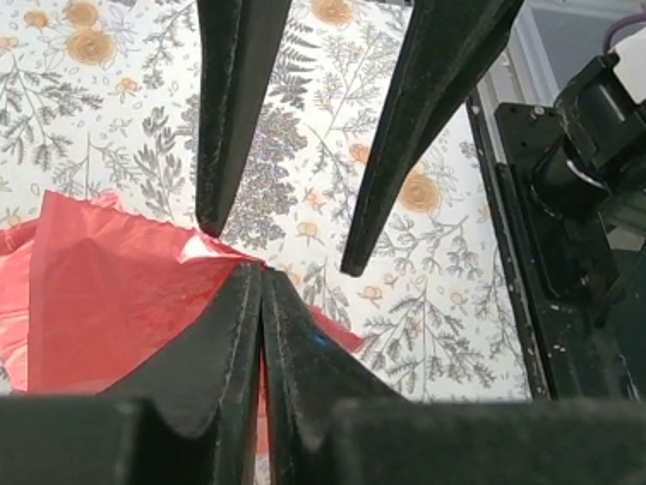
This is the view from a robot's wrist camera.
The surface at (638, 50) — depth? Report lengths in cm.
46.3 cm
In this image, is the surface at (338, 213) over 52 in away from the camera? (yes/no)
No
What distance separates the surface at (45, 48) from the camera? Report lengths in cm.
53.9 cm
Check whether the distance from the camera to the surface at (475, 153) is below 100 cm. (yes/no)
Yes
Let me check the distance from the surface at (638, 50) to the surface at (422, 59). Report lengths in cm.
40.1 cm
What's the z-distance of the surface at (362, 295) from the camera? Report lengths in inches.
19.9 in
